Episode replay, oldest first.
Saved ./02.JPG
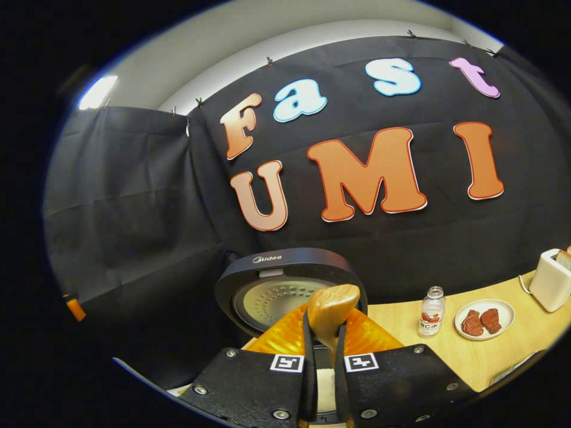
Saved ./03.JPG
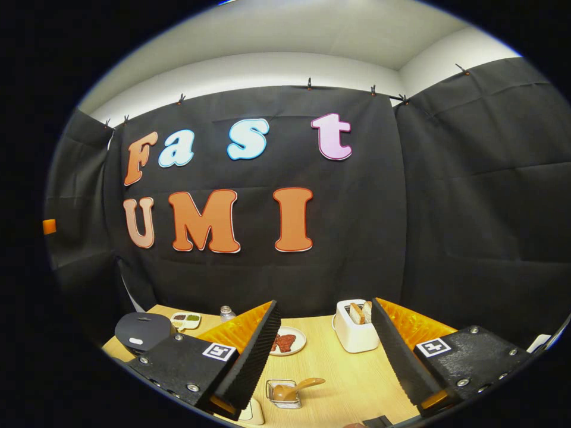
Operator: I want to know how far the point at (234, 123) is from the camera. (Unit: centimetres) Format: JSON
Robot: {"result_cm": 82.4}
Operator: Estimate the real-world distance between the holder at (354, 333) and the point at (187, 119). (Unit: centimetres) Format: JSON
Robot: {"result_cm": 130.3}
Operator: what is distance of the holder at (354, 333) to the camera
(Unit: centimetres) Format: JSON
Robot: {"result_cm": 43.8}
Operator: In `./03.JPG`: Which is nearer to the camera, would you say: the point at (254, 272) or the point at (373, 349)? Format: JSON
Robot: {"result": "point at (373, 349)"}
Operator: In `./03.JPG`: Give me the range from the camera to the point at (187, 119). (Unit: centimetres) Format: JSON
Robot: {"result_cm": 83.1}
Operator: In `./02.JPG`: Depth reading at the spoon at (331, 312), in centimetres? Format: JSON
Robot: {"result_cm": 9.6}
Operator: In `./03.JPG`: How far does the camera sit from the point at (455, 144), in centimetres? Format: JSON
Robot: {"result_cm": 49.5}
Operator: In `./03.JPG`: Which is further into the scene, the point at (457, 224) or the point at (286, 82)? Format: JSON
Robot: {"result": "point at (286, 82)"}
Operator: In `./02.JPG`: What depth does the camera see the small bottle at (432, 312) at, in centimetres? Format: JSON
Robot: {"result_cm": 29.7}
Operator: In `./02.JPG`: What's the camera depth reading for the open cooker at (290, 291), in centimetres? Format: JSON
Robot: {"result_cm": 25.4}
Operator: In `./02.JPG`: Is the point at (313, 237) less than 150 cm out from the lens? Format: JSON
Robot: {"result": true}
